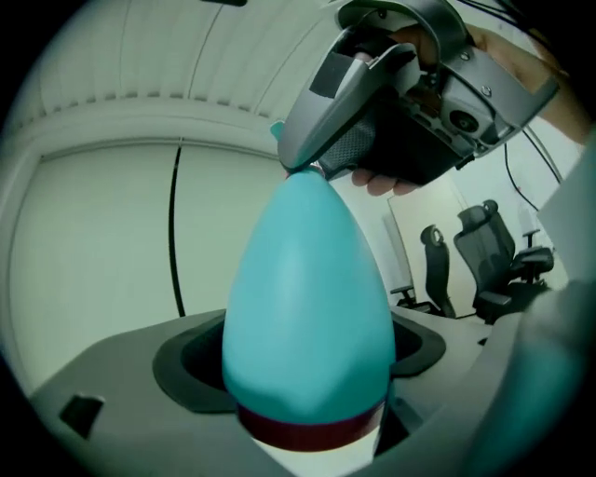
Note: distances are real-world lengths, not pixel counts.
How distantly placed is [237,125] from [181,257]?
139.0cm

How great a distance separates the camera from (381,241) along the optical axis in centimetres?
232.6

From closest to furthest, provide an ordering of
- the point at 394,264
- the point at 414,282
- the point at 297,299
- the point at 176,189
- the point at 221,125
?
the point at 297,299
the point at 176,189
the point at 221,125
the point at 414,282
the point at 394,264

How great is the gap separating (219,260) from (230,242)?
0.543ft

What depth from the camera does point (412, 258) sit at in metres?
1.677

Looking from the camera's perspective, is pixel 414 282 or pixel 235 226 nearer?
pixel 235 226

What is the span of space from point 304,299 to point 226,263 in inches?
42.58

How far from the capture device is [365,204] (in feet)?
7.899

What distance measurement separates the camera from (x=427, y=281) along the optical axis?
107.1cm

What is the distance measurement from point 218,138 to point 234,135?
172mm

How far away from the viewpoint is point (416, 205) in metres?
1.646

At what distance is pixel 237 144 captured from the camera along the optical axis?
133.9cm

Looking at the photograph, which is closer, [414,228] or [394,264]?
[414,228]

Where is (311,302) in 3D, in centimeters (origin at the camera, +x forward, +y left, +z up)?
(6.5, -0.4, -3.1)

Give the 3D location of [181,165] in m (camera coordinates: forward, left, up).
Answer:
(0.939, 1.079, 0.648)

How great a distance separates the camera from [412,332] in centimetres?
6.3

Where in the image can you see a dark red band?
(307, 436)

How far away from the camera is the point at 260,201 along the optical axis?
1.338m

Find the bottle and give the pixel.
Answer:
[307, 299]
